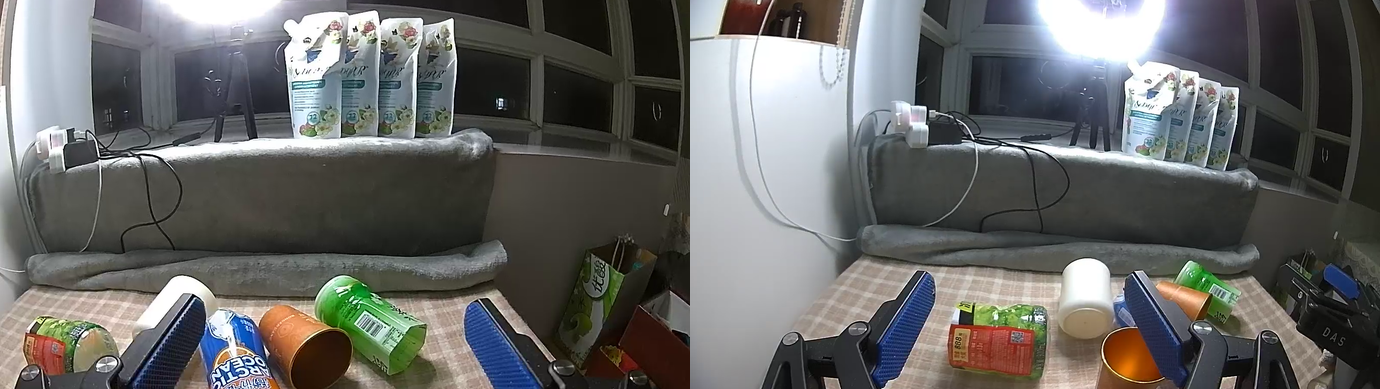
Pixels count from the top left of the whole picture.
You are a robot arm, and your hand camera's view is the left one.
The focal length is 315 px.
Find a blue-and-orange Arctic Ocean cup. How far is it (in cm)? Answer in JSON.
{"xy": [242, 377], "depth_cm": 21.3}
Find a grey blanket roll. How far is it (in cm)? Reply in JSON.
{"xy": [270, 265], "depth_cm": 41.5}
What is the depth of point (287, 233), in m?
0.44
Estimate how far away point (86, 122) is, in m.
0.62
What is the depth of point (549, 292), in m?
0.52
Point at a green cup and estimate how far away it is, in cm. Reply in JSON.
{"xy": [371, 329], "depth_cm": 28.4}
